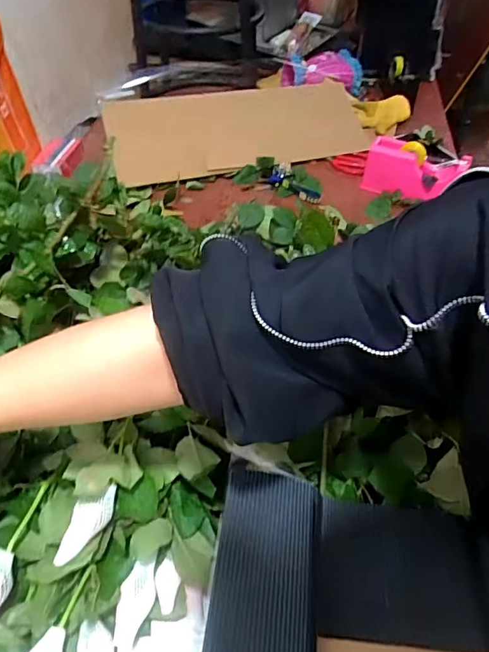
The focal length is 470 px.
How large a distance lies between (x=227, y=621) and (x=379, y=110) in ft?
4.32

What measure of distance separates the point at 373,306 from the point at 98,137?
1255 mm

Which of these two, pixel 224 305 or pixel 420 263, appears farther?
pixel 224 305

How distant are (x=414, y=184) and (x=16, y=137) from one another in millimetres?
858

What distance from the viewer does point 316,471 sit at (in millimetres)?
480

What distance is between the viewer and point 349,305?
26.7 centimetres

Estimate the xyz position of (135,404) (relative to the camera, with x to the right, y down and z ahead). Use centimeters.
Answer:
(-8.0, 5.7, 34.2)

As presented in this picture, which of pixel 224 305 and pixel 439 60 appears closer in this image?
pixel 224 305

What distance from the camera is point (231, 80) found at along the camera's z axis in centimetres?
150.7

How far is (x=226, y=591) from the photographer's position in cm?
33.7

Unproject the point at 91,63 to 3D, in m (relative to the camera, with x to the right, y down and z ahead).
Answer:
(-0.476, -0.817, 1.453)

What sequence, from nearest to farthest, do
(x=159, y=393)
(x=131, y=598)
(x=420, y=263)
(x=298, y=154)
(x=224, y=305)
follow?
1. (x=420, y=263)
2. (x=224, y=305)
3. (x=159, y=393)
4. (x=131, y=598)
5. (x=298, y=154)

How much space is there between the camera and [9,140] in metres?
0.99

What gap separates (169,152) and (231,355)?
3.578 feet

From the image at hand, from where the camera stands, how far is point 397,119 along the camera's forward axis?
131.2 cm

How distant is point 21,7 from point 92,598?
1398 mm

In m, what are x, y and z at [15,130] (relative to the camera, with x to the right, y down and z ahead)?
(-0.493, -0.422, 1.006)

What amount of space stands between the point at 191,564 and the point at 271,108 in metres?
1.13

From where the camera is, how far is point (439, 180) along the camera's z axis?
0.95 metres

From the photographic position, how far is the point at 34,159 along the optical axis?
107.5 centimetres

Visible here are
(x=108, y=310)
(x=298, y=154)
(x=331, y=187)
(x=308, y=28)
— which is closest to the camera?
(x=108, y=310)

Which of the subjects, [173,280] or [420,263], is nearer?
[420,263]

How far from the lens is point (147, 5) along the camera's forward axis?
4.199ft
